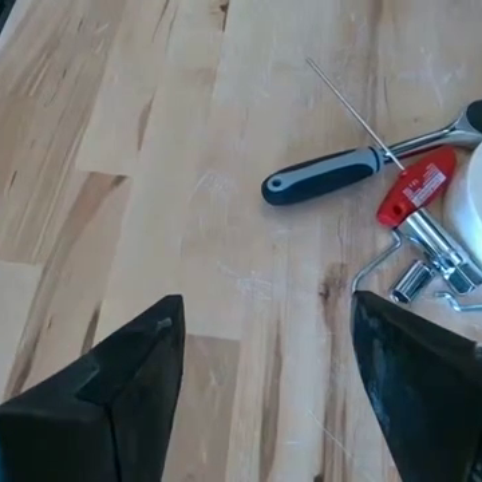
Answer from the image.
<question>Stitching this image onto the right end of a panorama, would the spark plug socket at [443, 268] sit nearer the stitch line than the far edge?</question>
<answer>No</answer>
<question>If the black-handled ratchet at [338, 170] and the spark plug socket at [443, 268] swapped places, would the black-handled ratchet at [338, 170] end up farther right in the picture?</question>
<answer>Yes</answer>
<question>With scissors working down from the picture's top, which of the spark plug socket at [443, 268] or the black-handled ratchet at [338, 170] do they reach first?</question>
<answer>The black-handled ratchet</answer>
